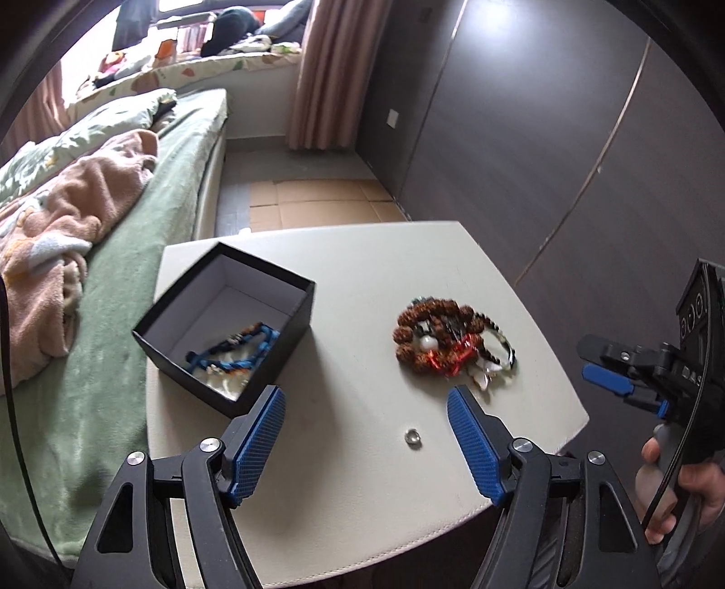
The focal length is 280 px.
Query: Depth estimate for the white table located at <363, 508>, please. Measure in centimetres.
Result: 17.0 cm
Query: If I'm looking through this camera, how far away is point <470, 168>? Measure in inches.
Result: 31.2 in
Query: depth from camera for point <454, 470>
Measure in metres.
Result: 0.199 m
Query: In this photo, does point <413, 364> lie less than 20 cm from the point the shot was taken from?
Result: Nope
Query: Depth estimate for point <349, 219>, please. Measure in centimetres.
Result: 112.8 cm
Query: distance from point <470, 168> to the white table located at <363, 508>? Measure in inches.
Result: 37.6 in
